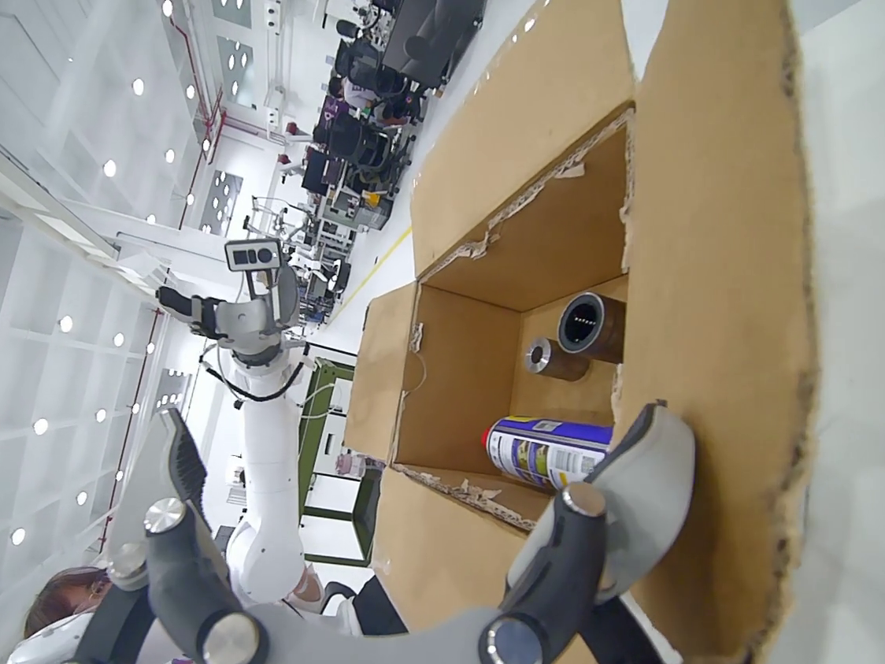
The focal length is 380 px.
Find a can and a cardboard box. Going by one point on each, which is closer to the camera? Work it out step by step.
Can: pixel (538, 452), depth ≈ 33.0 cm
Cardboard box: pixel (598, 203), depth ≈ 24.5 cm
Compare the depths: 24.5 < 33.0
Answer: cardboard box
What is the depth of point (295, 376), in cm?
53.5
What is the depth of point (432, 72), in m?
3.336
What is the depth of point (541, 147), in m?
0.234
